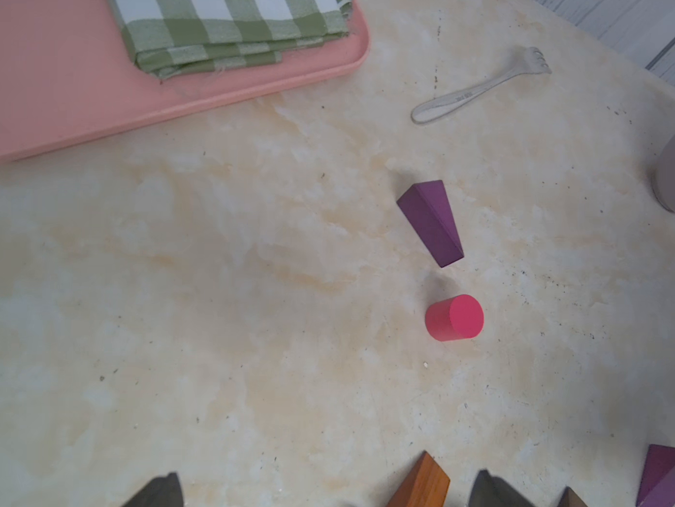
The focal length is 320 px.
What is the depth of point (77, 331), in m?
0.192
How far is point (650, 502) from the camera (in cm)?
28.2
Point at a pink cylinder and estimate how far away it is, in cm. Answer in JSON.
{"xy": [453, 316], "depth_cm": 23.0}
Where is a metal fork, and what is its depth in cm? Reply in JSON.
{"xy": [530, 63], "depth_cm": 32.5}
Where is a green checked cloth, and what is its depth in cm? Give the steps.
Pixel: (184, 33)
Opposite edges: (122, 36), (342, 36)
Size in pixels = 342 - 122 = 220 px
Actual size ≈ 16.0 cm
Distance from the camera = focal length × actual size / size in pixels = 320 × 16.0 / 220 = 23.3 cm
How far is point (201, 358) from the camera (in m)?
0.208
